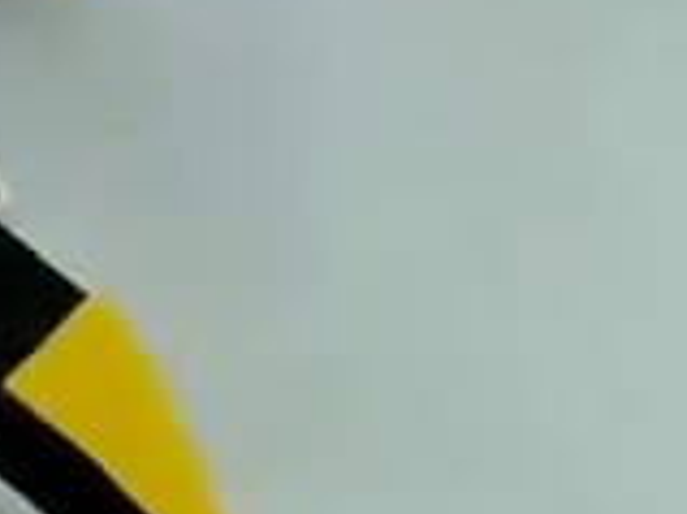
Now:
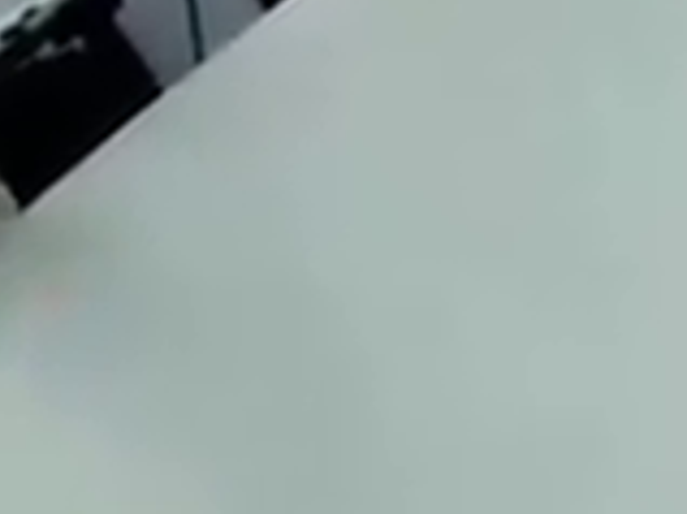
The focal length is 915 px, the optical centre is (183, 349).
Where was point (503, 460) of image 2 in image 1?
[407, 307]
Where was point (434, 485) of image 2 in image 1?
[327, 305]
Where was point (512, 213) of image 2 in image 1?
[500, 112]
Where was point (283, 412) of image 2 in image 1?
[199, 195]
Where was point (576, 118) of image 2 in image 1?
[596, 65]
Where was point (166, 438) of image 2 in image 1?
[72, 183]
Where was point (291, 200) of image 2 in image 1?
[286, 32]
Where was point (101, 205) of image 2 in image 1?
out of view
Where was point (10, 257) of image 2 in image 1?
out of view
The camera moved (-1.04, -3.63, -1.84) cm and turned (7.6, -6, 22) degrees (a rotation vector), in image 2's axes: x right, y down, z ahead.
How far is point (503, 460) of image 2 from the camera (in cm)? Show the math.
Match in image 1: (407, 307)
Lens distortion: too large to triangulate
Depth ≈ 23.5 cm
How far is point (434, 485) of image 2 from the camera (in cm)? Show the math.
Match in image 1: (327, 305)
Lens distortion: too large to triangulate
Depth ≈ 24.1 cm
